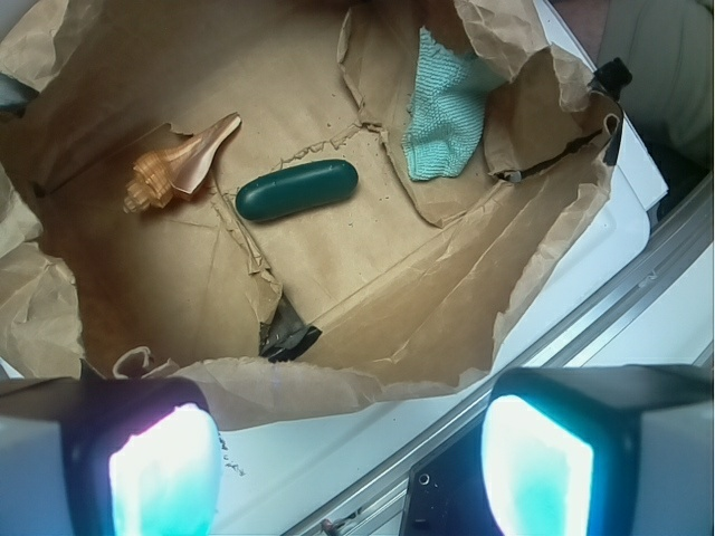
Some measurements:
[request] Quick check: how far is the spot at pixel (398, 233) from the spot at pixel (268, 217) (meters)? Round it. Answer in JSON.
[reply] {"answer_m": 0.08}
[request] Give me the range from the camera to the spot at pixel (191, 292). Give it in meters. Round it. Answer in JSON.
[reply] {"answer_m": 0.22}
[request] Report the point-to-point distance between the spot at pixel (76, 313) and the spot at pixel (191, 292). Give it in meters. Round it. Answer in JSON.
[reply] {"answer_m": 0.11}
